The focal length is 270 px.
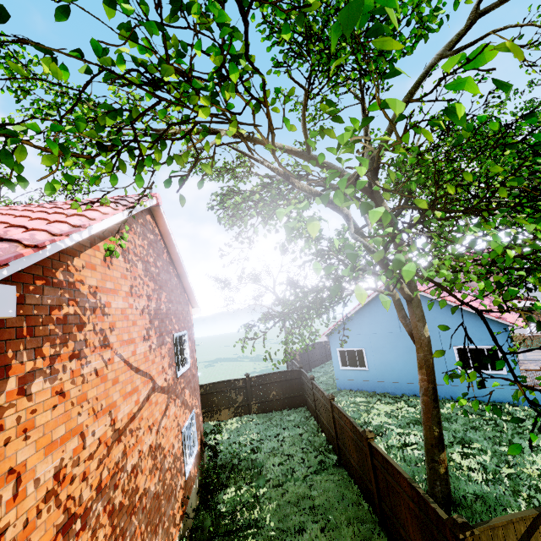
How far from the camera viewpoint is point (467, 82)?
44.5 inches

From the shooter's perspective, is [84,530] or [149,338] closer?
[84,530]

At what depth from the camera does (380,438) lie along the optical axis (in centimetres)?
1210

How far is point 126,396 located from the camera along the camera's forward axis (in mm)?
5199

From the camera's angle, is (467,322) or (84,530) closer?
(84,530)

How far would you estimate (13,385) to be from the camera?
9.21 feet

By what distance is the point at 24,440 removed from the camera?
2.85m

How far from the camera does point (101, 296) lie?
187 inches

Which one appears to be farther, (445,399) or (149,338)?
(445,399)

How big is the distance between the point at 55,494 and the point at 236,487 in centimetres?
868

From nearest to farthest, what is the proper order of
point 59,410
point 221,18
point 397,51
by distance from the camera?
point 221,18
point 59,410
point 397,51

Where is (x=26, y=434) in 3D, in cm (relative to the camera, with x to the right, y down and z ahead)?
(-261, 175, 289)

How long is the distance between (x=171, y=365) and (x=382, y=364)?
1388cm

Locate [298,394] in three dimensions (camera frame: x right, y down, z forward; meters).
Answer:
(1.75, 7.67, 16.75)

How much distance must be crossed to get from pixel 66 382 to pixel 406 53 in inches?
362

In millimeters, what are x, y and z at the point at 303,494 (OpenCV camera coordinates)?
(1088, 7284, 8812)

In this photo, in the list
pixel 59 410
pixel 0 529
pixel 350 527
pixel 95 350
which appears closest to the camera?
pixel 0 529

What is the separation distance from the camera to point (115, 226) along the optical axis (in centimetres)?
564

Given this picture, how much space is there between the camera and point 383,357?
1717cm

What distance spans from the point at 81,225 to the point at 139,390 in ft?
12.3

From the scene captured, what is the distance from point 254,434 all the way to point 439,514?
1052cm

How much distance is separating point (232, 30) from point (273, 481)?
1243 cm

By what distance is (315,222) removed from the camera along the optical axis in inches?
60.6
